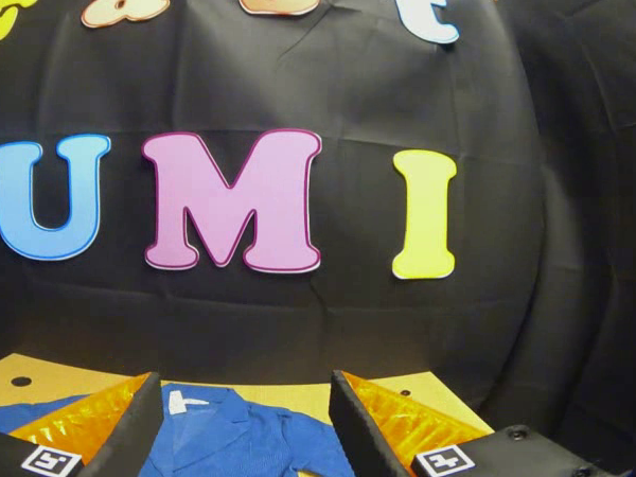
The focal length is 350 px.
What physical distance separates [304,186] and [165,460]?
611 mm

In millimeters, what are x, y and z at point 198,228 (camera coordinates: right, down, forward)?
(-229, -22, 629)

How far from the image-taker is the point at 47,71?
50.1 cm

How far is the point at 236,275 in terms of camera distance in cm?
65.6

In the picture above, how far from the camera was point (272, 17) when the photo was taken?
62.1 centimetres

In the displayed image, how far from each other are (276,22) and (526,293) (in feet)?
3.290

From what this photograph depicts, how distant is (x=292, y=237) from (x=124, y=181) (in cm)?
36.3

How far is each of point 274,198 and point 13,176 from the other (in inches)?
23.18

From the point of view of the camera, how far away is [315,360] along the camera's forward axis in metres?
0.723

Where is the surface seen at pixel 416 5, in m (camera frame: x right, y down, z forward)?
(0.325, -0.723, 0.714)

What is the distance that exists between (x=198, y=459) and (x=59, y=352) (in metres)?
0.495

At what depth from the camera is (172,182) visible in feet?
1.998

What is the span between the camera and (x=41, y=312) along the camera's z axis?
0.579m

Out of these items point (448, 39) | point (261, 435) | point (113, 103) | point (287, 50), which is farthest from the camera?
point (448, 39)

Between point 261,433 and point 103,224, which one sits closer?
point 261,433

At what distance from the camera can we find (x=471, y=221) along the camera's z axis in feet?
2.469

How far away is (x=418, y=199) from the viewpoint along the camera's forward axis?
28.19 inches

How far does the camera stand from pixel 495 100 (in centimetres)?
76.2

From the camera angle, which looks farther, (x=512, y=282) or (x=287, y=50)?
(x=512, y=282)

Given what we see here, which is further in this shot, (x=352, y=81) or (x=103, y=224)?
(x=352, y=81)

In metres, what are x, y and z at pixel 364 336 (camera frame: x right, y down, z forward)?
(0.110, 0.246, 0.732)

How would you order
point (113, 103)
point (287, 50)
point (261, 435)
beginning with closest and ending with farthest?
1. point (261, 435)
2. point (113, 103)
3. point (287, 50)

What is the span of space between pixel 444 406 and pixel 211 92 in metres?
0.895
